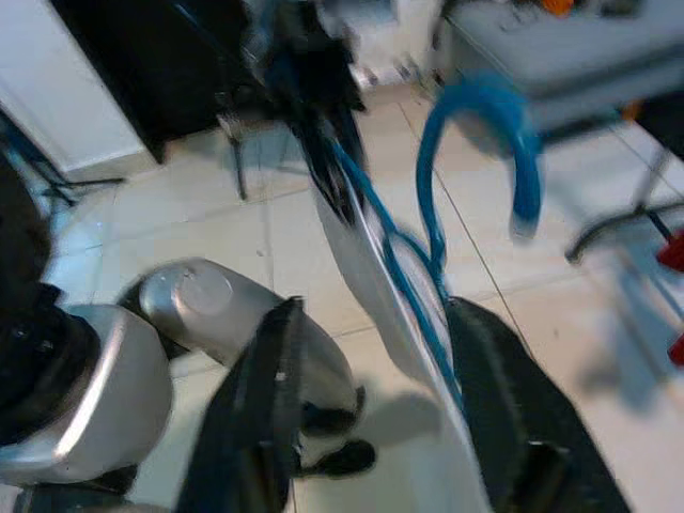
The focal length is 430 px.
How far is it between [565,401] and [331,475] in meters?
0.83

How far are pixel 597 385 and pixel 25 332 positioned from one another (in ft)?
3.01

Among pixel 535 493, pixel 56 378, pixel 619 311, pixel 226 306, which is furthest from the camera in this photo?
pixel 619 311

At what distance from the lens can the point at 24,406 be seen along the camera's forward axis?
0.793ft

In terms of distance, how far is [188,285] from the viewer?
37.5cm

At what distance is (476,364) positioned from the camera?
90mm

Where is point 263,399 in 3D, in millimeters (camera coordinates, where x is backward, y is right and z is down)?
(-77, -14, 27)

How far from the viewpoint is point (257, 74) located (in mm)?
243

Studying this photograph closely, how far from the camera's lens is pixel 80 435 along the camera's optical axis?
0.25 meters

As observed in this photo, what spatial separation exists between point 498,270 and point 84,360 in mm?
888

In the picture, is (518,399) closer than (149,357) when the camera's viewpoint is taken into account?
Yes

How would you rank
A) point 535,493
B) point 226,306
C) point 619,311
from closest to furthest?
point 535,493
point 226,306
point 619,311

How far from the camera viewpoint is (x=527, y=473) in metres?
0.07

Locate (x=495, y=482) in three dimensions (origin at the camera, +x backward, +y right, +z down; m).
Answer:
(-0.076, 0.027, 0.041)

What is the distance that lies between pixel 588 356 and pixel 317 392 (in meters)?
0.62

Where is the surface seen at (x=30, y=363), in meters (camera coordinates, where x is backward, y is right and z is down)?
(-0.245, -0.175, 0.065)

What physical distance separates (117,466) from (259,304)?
6.83 inches

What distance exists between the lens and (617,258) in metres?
0.96

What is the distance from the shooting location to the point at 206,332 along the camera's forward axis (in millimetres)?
371

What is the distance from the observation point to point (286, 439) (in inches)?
3.17

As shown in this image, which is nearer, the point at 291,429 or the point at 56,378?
the point at 291,429

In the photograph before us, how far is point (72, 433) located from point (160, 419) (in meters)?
0.07
